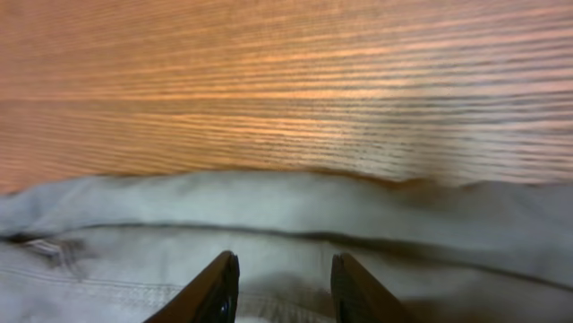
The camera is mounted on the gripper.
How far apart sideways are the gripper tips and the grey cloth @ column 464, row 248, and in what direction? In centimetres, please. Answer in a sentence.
The left/right displacement of the grey cloth @ column 464, row 248 relative to the tool tip is 7.8 cm to the right.
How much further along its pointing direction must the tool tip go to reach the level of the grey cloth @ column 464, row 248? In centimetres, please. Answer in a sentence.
The grey cloth @ column 464, row 248 lies ahead of the gripper tips, along the gripper axis, by 2.6 cm.
